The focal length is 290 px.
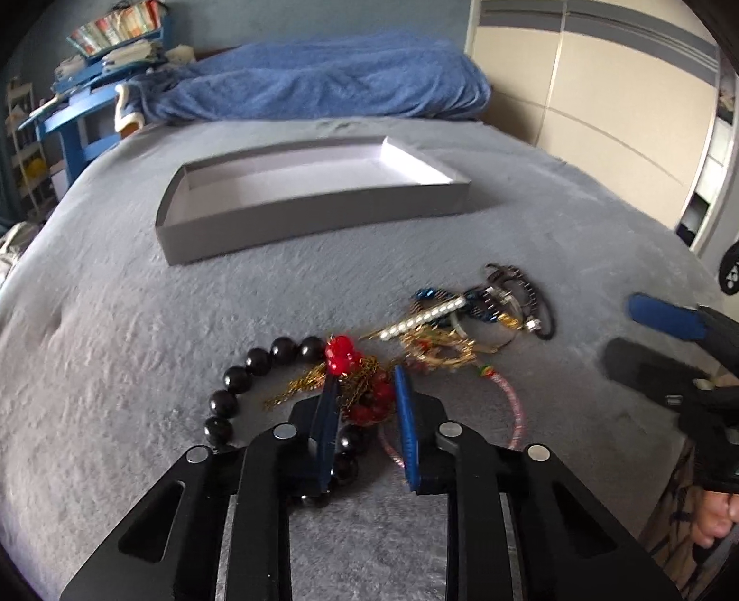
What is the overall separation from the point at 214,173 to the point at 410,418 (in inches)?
14.47

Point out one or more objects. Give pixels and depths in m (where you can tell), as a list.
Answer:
- black bead bracelet [248, 375]
- blue blanket [331, 85]: 0.786 m
- empty grey tray [317, 213]: 0.221 m
- pearl strand [424, 318]
- pink cord bracelet [515, 407]

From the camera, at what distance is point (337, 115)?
833 mm

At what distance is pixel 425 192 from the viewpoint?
252 mm

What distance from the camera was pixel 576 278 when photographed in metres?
0.23

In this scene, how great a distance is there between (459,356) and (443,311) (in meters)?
0.03

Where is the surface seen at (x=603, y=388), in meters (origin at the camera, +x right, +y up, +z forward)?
(0.153, -0.057, 0.139)

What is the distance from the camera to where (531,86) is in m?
1.11

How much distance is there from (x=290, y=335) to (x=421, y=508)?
0.11 metres

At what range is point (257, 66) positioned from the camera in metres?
0.81

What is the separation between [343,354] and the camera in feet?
0.38

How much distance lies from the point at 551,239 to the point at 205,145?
25.10 inches

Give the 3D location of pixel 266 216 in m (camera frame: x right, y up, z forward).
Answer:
(-0.077, 0.063, 0.202)

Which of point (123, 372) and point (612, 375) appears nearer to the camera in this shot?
point (123, 372)

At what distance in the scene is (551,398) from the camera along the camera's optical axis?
136 mm

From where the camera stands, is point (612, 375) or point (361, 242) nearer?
point (612, 375)

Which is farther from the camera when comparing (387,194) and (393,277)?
(387,194)

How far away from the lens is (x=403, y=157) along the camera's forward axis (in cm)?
36.4
